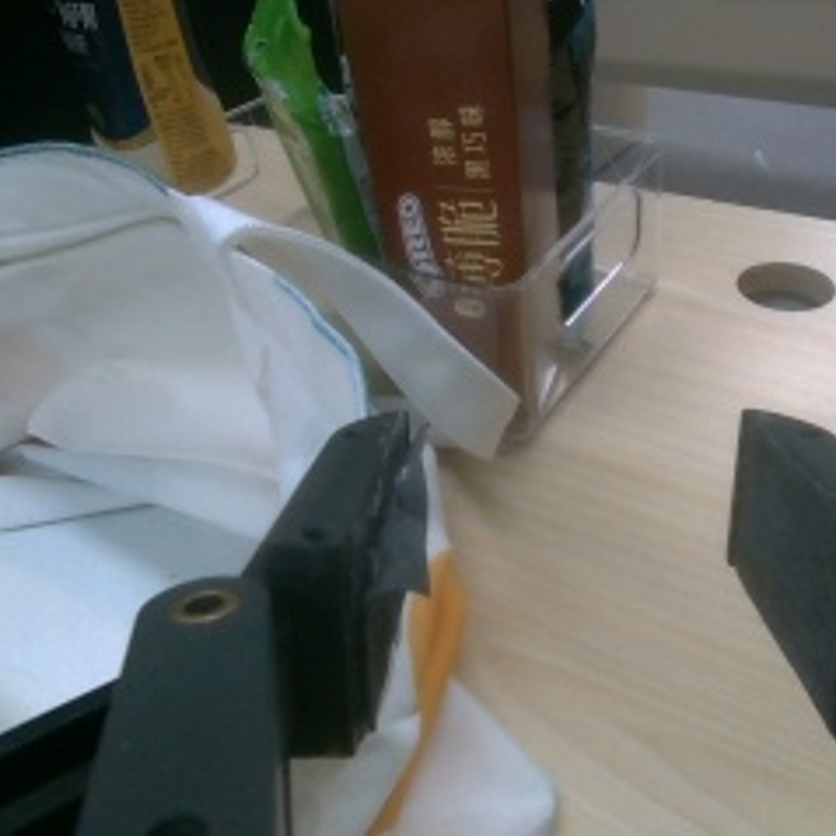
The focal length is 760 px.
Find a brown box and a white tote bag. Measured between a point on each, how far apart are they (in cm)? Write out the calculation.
Brown box: pixel (449, 54), depth ≈ 22.7 cm
White tote bag: pixel (68, 386), depth ≈ 33.0 cm
Gap in the image plane ≈ 19.8 cm
Depth gap = 33.0 − 22.7 = 10.3 cm
Straight-line distance = √(gap in the image plane² + depth gap²) = √(19.8² + 10.3²) = 22.3 cm
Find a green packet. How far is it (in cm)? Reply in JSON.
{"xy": [309, 110], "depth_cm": 26.4}
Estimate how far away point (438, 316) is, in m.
0.291
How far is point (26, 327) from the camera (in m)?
0.306
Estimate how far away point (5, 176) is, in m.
0.236
